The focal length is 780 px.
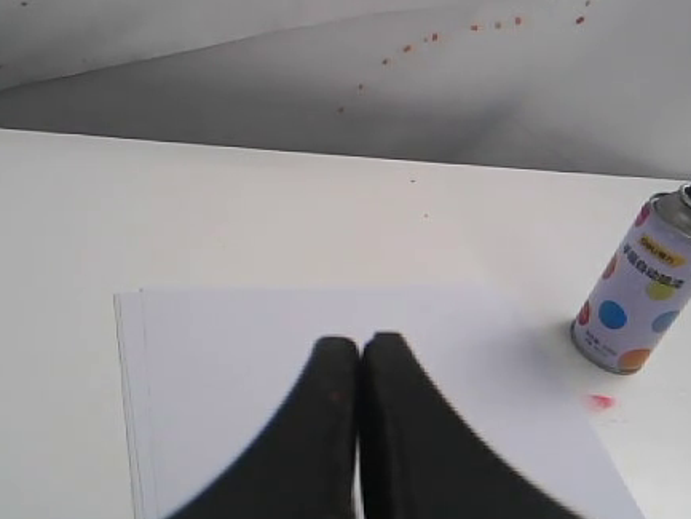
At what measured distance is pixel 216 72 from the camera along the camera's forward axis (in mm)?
746

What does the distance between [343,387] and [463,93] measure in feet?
2.512

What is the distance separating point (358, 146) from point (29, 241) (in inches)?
15.51

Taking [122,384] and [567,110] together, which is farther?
[567,110]

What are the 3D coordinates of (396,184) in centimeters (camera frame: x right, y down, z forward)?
(4.8, -7.1, 73.4)

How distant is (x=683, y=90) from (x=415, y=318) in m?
0.471

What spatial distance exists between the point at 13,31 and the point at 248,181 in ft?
0.776

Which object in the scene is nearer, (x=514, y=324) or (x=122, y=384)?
(x=122, y=384)

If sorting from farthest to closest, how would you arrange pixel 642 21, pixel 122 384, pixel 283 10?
pixel 642 21 → pixel 283 10 → pixel 122 384

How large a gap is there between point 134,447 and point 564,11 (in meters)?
0.587

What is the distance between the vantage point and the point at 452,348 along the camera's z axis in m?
0.588

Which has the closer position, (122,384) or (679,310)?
(122,384)

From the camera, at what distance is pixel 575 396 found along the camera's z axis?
0.585 m

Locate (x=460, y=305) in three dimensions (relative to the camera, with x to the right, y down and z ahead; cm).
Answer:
(9.2, 3.7, 62.8)

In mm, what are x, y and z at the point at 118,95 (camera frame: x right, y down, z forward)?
(-215, -156, 741)

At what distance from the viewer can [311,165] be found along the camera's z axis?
2.359 feet

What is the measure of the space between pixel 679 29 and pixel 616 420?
0.449 metres

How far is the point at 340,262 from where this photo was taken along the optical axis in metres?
0.626

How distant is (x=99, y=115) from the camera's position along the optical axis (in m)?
0.754

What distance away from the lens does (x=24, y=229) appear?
1.840ft

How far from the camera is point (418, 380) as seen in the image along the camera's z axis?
10.2cm

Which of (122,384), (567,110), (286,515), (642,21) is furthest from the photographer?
(567,110)

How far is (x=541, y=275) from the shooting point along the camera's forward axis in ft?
2.257
